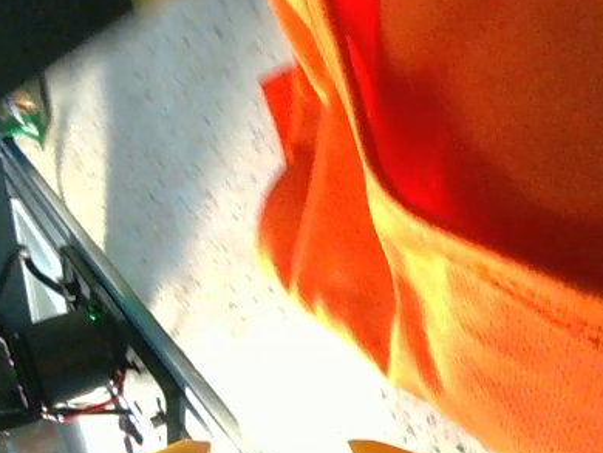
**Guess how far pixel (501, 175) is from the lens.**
Estimated at 5.2 in.

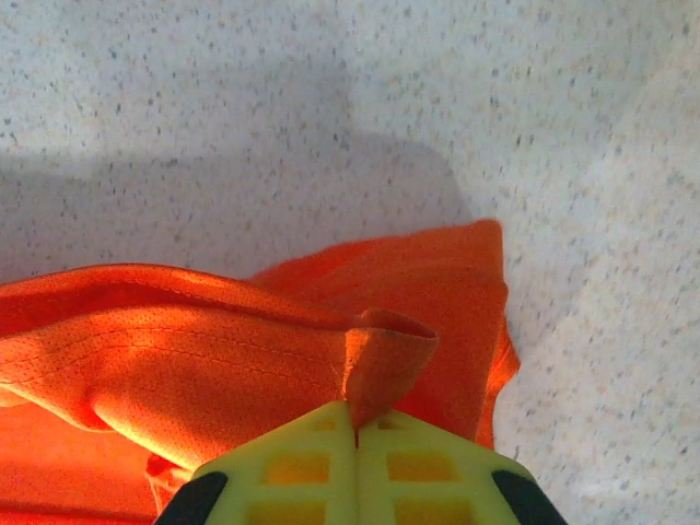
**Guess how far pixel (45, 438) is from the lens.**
Estimated at 10.2 in.

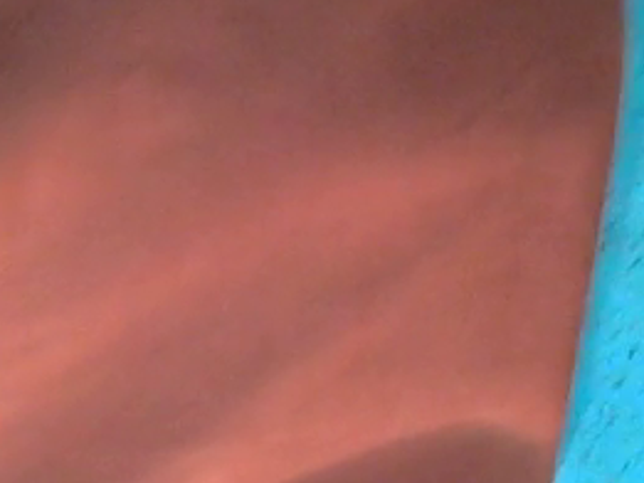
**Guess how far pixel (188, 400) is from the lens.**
Estimated at 7.7 in.

